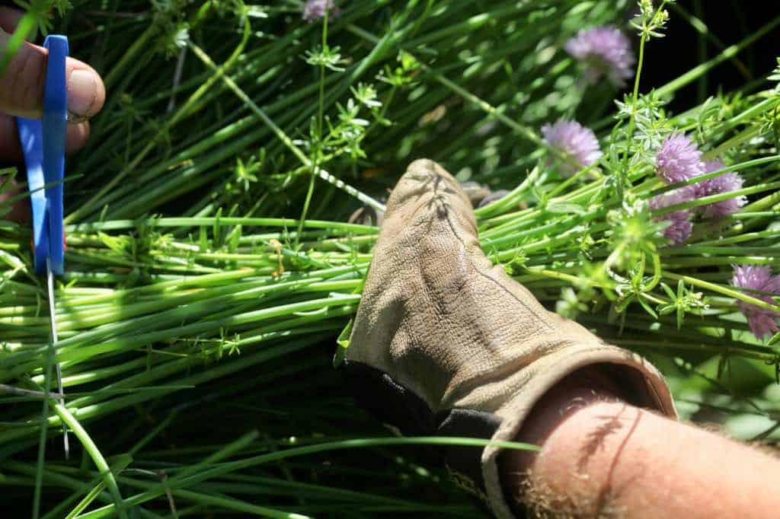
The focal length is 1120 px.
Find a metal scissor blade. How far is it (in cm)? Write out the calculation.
Location: (54, 342)
Edges: (46, 259), (68, 457)
Span in the image = √((68 − 46)² + (457 − 259)²) = 199 px
Actual span ≈ 8.2 cm
Distance from the camera = focal length × actual span / span in the image = 1120 × 8.2 / 199 = 46.2 cm
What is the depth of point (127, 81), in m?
0.534
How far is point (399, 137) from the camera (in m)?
0.587
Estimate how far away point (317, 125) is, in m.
0.532
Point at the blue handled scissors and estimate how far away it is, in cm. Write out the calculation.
Location: (47, 177)
Edges: (47, 37), (66, 455)
Span in the image = √((66 − 47)² + (455 − 37)²) = 418 px
Actual span ≈ 17.2 cm
Distance from the camera = focal length × actual span / span in the image = 1120 × 17.2 / 418 = 46.1 cm
